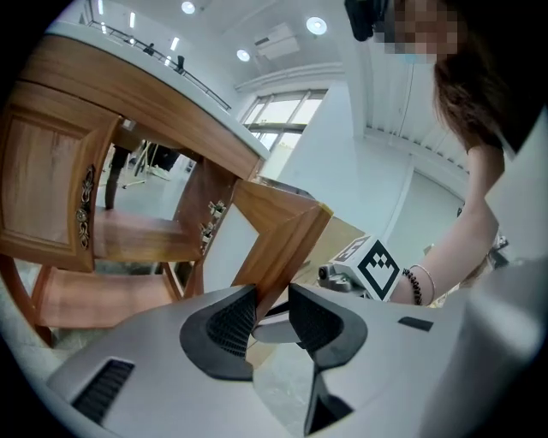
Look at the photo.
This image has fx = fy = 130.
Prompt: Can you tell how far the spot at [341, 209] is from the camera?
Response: Around 2.05 meters.

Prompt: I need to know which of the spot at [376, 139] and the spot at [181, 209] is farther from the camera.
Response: The spot at [376, 139].

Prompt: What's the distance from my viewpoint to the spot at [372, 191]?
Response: Around 1.82 meters.

